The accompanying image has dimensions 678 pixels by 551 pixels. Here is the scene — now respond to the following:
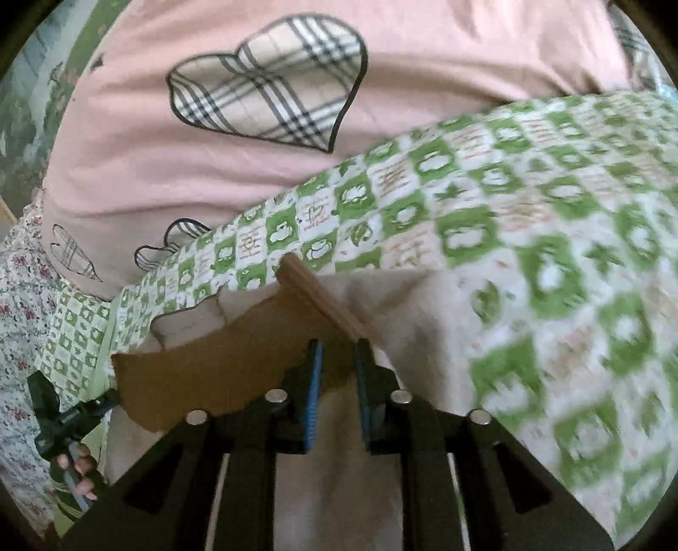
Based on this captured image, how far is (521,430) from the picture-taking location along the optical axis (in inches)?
3.50

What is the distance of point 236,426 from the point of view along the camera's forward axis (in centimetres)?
6.9

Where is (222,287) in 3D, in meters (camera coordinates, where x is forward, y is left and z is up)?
(0.253, 0.117, -0.008)

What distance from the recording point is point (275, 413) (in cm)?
7.4

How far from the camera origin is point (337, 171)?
10.18 inches

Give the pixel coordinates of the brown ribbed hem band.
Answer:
(203, 377)

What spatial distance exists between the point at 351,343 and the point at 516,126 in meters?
0.245

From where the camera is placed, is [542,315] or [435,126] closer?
[542,315]

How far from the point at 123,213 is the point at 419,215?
1.330ft

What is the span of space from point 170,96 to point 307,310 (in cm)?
27.6

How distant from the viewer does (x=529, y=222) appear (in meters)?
0.127

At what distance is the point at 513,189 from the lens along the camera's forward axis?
0.491 ft

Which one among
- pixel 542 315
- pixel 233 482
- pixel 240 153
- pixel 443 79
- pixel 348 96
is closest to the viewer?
pixel 233 482

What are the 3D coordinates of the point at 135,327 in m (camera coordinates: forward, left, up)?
(0.364, 0.361, -0.086)

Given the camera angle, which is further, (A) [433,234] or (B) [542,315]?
(A) [433,234]

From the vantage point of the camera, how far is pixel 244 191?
296 millimetres

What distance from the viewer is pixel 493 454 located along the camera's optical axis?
5.1 centimetres

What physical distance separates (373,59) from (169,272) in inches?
15.16
